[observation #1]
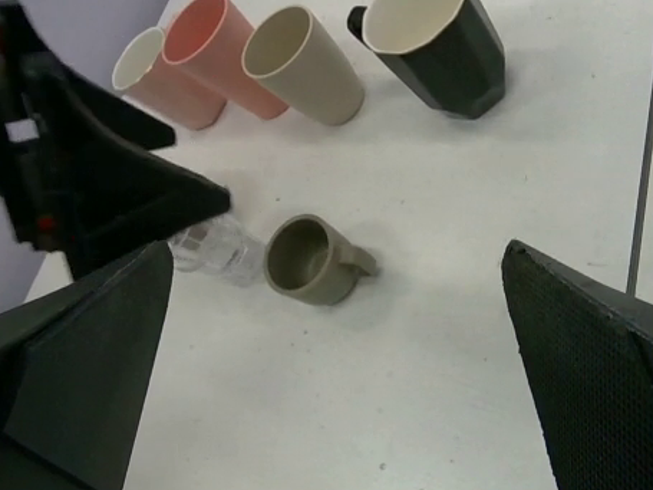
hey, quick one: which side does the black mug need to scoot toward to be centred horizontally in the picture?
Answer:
left
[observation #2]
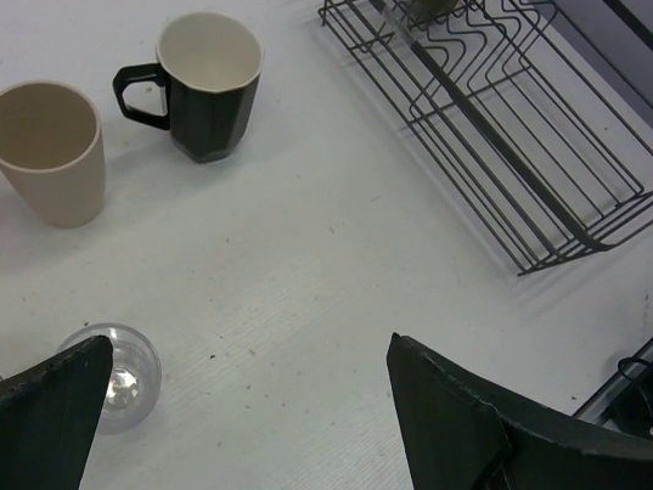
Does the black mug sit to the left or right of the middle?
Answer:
left
